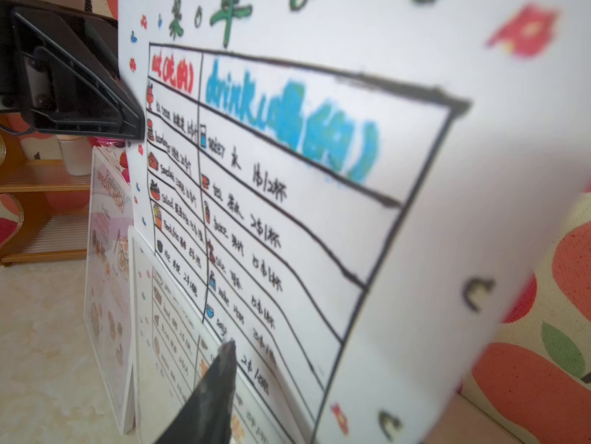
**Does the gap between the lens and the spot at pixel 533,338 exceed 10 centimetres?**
yes

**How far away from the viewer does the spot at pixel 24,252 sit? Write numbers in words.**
fifty-five centimetres

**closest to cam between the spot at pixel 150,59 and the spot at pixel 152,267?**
the spot at pixel 150,59

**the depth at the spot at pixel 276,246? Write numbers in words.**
eight centimetres

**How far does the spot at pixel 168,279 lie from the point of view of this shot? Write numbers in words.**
seventeen centimetres

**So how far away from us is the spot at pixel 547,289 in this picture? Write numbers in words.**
thirty-three centimetres

